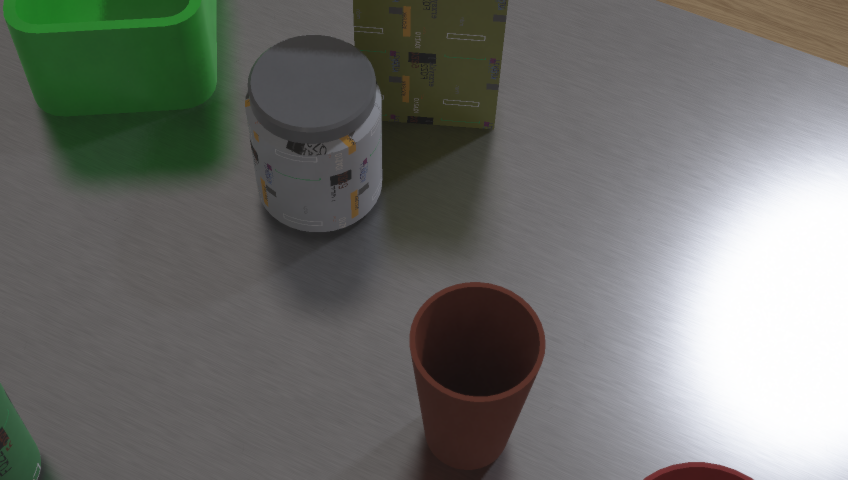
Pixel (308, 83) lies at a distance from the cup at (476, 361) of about 0.20 m.
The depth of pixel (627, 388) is 0.76 m.
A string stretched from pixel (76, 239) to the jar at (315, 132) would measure 0.19 m.
